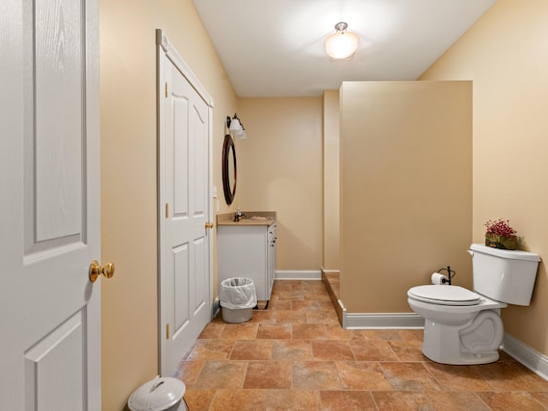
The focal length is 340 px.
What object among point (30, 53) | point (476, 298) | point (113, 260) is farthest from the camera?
point (476, 298)

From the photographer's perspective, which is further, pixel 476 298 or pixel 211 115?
pixel 211 115

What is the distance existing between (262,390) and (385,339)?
1.18m

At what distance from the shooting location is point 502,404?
1.75 metres

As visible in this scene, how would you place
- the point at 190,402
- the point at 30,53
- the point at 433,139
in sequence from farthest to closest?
1. the point at 433,139
2. the point at 190,402
3. the point at 30,53

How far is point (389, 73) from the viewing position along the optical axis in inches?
150

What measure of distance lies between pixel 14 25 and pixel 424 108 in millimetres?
2819

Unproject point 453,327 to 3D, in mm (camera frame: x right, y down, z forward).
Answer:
(1185, 808, 2195)

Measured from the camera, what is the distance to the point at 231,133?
13.3ft

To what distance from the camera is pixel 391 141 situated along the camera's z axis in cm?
282

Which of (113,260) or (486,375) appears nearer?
(113,260)

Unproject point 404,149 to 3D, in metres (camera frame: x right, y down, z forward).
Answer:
(1.10, -0.47, 2.82)

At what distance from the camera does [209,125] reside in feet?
9.77

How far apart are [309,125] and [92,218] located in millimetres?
3998

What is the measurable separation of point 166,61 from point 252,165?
9.24 feet

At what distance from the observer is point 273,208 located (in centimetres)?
471

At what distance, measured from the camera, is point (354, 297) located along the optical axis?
2872mm

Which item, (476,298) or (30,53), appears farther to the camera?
(476,298)

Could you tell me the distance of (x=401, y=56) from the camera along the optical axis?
336cm

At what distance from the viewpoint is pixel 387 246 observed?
2.86 metres

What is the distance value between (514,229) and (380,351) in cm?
125

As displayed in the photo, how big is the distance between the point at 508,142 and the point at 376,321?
170 cm

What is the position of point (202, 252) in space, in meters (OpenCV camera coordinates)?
(-0.58, 0.39, 2.76)
